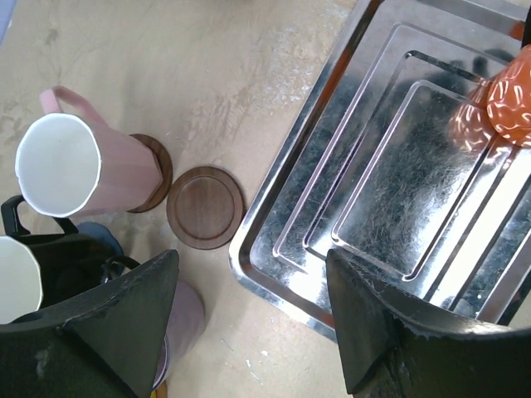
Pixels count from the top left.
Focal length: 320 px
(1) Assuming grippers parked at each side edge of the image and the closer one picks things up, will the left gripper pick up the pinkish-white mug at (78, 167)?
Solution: Yes
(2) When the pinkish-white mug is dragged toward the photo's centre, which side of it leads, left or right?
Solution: Right
